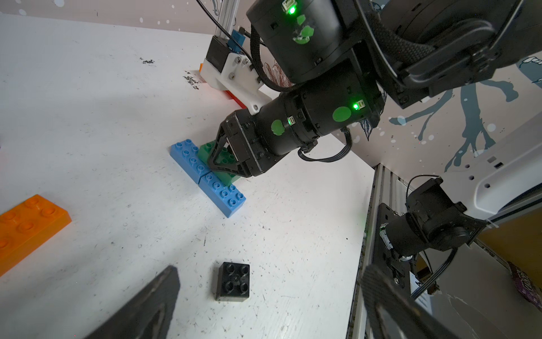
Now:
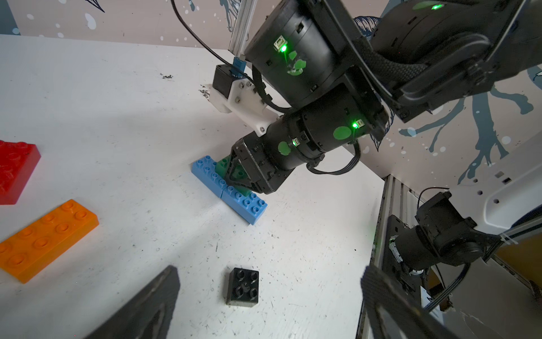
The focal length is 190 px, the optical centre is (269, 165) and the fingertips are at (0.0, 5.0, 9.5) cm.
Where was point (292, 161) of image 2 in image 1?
[284, 143]
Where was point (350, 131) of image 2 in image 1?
[350, 112]
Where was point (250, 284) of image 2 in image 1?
[241, 279]
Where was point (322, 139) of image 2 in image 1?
[320, 120]
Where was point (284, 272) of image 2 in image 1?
[276, 264]
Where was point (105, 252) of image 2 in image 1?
[80, 251]
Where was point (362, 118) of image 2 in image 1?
[363, 99]
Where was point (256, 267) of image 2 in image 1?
[247, 260]
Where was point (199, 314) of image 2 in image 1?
[186, 312]
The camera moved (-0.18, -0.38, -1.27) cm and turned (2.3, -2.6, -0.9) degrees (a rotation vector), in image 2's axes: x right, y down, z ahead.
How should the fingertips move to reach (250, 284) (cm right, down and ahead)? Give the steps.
Match in image 1: (241, 279)
Lens distortion: small
Without the rotation = (241, 279) rotated by (-2.3, 2.6, 0.9) degrees = (247, 289)
Shift in y = 289 - 284 = 5 px, too small to triangulate
Depth: about 21.9 cm
Right of the camera: about -2.2 cm
Down from the camera: about 12.9 cm
Offset = (right, down, depth) - fingertips = (-2.2, 12.9, 21.9) - (0.0, 5.0, 9.5) = (-2.2, 7.9, 12.4) cm
Between the fingers? no
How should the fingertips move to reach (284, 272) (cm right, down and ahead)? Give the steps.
Match in image 1: (276, 264)
Lens distortion: small
Without the rotation = (276, 264) rotated by (-2.3, 2.6, 0.9) degrees = (283, 274)
Shift in y = 274 - 272 = 2 px, too small to triangulate
Depth: about 26.7 cm
Right of the camera: about 2.1 cm
Down from the camera: about 14.1 cm
Offset = (right, down, depth) - fingertips = (2.1, 14.1, 26.7) - (0.0, 5.0, 9.5) = (2.1, 9.1, 17.2) cm
Between the fingers? no
